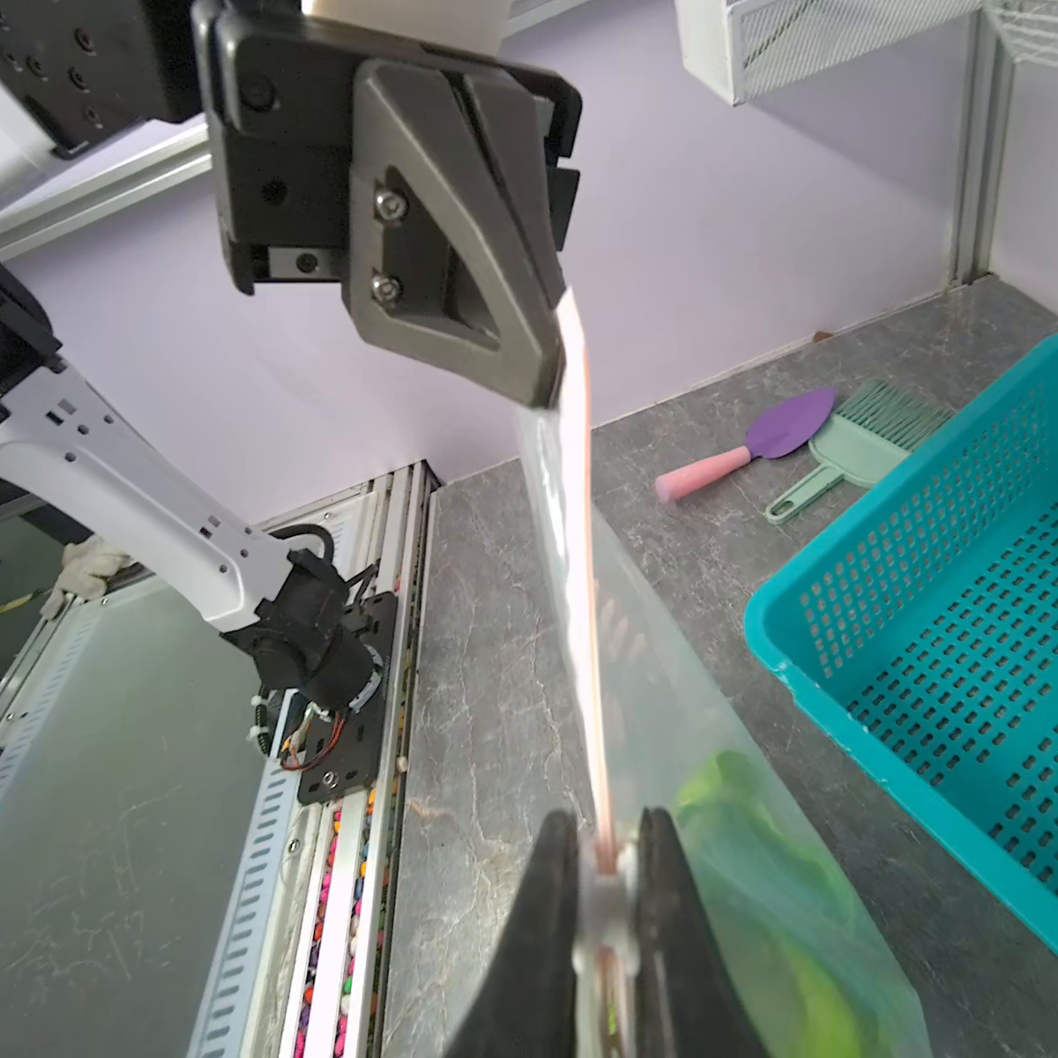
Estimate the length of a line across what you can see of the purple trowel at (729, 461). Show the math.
Physical span ≈ 20.8 cm
Endpoints: (665, 501), (835, 397)
Span in the image = √((835 - 665)² + (501 - 397)²) = 199 px
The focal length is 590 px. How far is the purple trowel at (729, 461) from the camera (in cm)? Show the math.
Distance from the camera = focal length × physical span / span in the image = 590 × 20.8 / 199 = 61.7 cm
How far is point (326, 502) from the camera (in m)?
0.81
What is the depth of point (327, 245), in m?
0.15
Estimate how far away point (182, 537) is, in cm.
40.5
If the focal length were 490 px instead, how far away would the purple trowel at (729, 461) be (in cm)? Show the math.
Distance from the camera = focal length × physical span / span in the image = 490 × 20.8 / 199 = 51.2 cm
